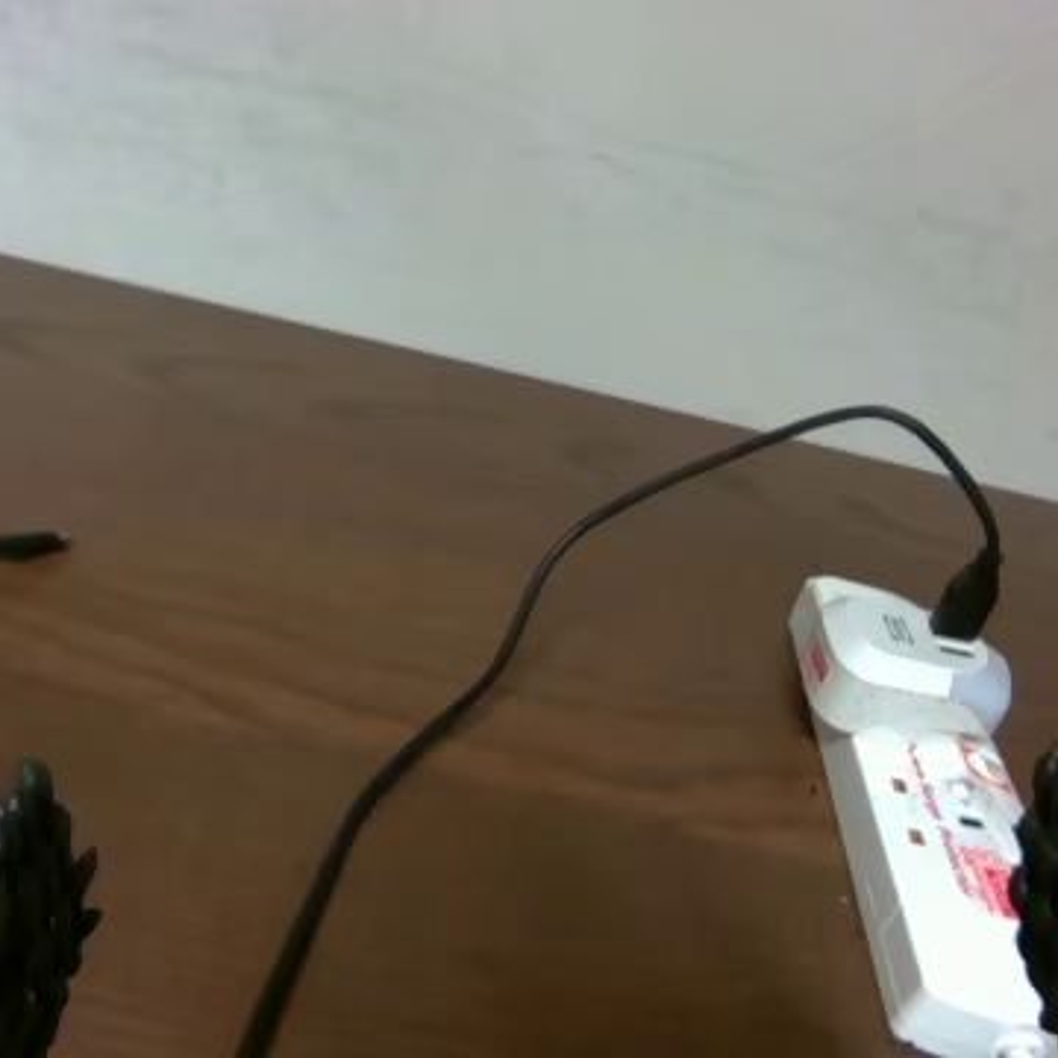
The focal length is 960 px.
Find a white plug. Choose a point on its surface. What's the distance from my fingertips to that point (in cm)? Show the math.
Where the fingertips would meet: pixel (530, 875), depth ≈ 9.5 cm
White plug: pixel (909, 689), depth ≈ 33.9 cm
Ahead = object depth − fingertip depth = 33.9 − 9.5 = 24.4 cm
Right of the fingertips ≈ 13.5 cm
Down from the fingertips ≈ 2.4 cm
Total distance = √(ahead² + right² + down²) = √(24.4² + 13.5² + 2.4²) = 28.0 cm
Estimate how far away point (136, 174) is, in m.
0.57
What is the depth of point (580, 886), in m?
0.29
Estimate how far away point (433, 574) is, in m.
0.42
